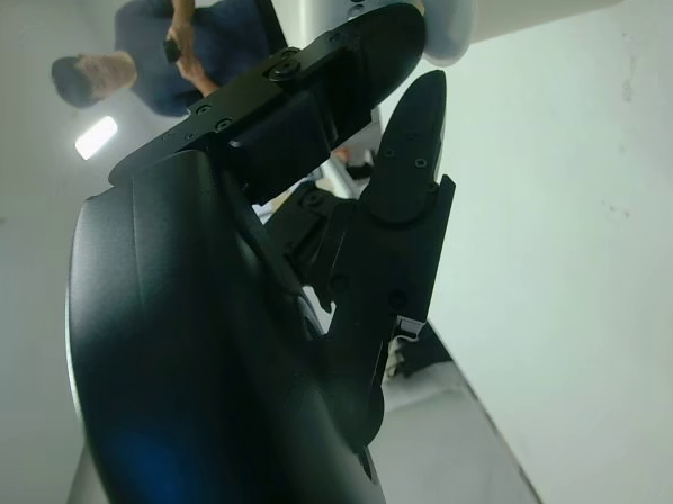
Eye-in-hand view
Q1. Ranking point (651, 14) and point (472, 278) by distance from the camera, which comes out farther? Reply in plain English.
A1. Looks like point (472, 278).

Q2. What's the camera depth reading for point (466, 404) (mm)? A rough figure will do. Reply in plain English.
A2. Maybe 1597 mm.

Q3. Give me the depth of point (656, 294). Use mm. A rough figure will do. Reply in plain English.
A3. That's 209 mm.

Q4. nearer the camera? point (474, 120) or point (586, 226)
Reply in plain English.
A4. point (586, 226)

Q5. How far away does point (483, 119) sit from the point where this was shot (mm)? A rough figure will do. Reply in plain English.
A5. Close to 293 mm.

